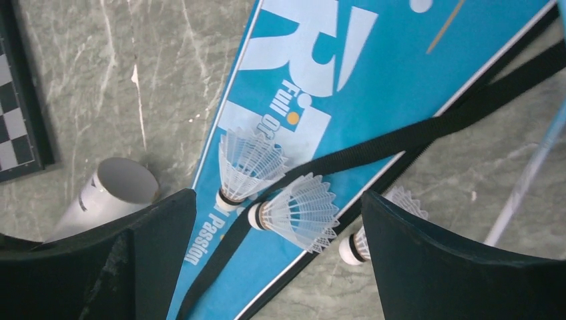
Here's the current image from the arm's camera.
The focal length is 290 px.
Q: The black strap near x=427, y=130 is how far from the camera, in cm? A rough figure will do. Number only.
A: 23
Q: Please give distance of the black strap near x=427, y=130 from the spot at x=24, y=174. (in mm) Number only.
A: 496
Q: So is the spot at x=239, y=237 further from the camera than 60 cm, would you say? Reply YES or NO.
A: NO
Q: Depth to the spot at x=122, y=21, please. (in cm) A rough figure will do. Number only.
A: 33
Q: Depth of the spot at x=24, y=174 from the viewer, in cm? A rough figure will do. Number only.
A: 39
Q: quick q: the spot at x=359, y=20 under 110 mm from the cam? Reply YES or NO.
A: NO
